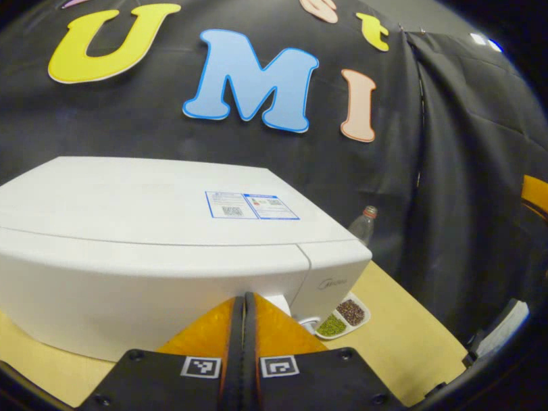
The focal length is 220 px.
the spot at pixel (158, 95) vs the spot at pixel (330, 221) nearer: spot at pixel (330, 221)
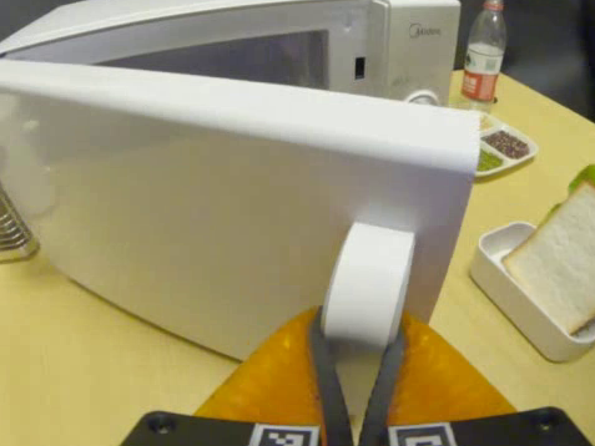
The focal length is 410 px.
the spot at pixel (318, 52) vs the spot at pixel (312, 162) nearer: spot at pixel (312, 162)
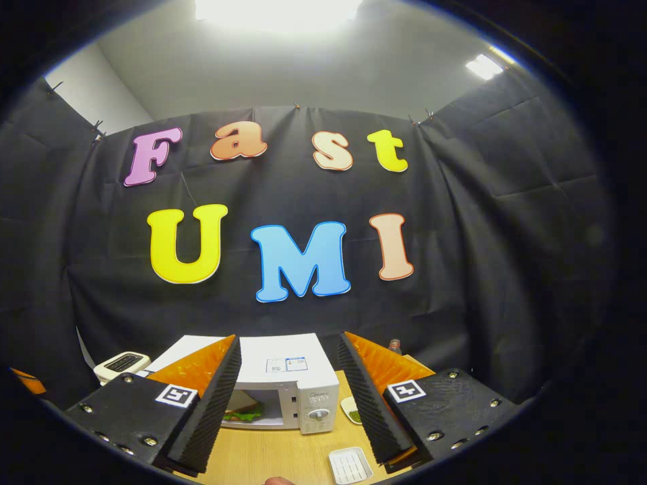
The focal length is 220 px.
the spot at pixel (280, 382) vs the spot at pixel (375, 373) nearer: spot at pixel (375, 373)
